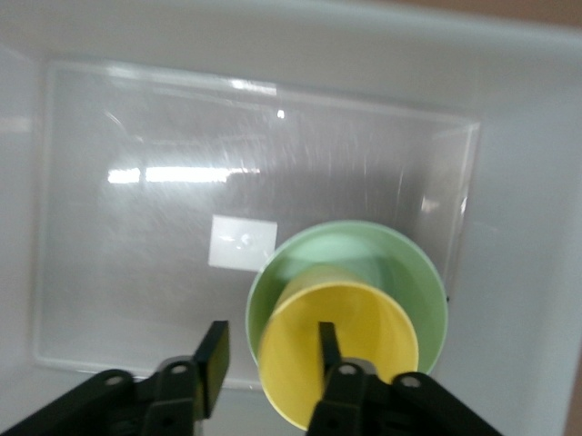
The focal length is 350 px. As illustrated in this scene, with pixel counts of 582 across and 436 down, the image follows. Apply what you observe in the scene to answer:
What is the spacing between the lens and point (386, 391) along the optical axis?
0.364 feet

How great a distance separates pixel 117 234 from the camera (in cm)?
24.5

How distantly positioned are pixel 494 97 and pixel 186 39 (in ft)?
0.587

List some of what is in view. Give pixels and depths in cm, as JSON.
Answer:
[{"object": "white label", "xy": [243, 242], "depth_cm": 24.9}, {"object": "cup", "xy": [350, 349], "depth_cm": 23.3}, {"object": "bowl", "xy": [382, 255], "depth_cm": 24.8}]

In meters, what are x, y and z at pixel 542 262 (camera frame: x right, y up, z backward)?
(0.128, -0.021, -0.180)

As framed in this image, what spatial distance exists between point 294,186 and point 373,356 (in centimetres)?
12.1

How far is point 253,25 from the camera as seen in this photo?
0.534 feet

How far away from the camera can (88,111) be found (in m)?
0.234

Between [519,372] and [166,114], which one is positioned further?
[166,114]

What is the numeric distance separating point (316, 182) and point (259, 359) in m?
0.124

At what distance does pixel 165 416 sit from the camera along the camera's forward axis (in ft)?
0.285

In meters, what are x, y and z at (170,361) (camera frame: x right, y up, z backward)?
(-0.042, -0.048, -0.120)

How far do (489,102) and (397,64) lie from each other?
0.075 meters

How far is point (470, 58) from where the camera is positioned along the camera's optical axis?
0.544ft

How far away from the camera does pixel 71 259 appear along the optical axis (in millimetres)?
245

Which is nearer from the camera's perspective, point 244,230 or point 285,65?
point 285,65

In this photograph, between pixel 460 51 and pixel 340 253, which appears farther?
pixel 340 253

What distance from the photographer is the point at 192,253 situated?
248 mm
